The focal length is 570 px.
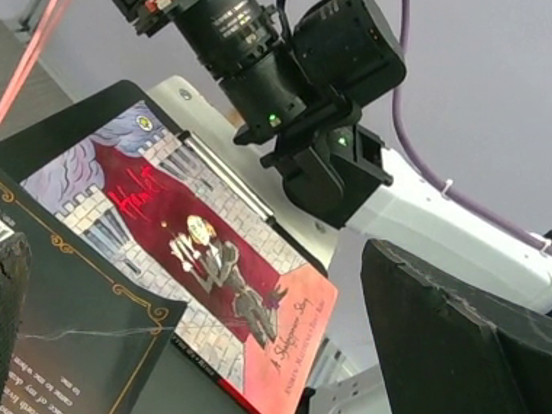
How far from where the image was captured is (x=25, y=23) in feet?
3.181

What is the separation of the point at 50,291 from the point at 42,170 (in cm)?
8.0

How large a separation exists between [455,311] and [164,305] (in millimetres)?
209

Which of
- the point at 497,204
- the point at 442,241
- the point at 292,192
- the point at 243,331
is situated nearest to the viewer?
the point at 243,331

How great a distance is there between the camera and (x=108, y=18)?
933mm

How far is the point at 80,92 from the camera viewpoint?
3.172ft

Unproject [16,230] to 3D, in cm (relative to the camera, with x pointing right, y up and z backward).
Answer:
(-12.4, -1.1, -26.2)

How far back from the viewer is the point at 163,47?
3.007ft

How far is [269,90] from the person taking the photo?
0.398m

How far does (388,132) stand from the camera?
2.729 ft

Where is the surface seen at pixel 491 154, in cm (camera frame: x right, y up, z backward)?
(28.9, 7.2, -80.1)

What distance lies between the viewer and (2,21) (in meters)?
0.907

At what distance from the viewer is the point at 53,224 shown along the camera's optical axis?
0.918 ft

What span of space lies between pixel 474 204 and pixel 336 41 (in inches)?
7.82

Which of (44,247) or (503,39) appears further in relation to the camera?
(503,39)

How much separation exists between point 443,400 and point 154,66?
0.903m

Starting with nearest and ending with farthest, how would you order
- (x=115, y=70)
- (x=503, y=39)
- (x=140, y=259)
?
(x=140, y=259) → (x=503, y=39) → (x=115, y=70)

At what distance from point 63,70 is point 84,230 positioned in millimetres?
768

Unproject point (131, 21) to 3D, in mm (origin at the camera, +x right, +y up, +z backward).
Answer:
(-102, 131, -386)

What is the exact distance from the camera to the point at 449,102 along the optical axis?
2.607ft

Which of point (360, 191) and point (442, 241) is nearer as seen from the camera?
point (360, 191)

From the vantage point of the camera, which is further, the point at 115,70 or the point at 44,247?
the point at 115,70

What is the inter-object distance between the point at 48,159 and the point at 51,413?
0.147m
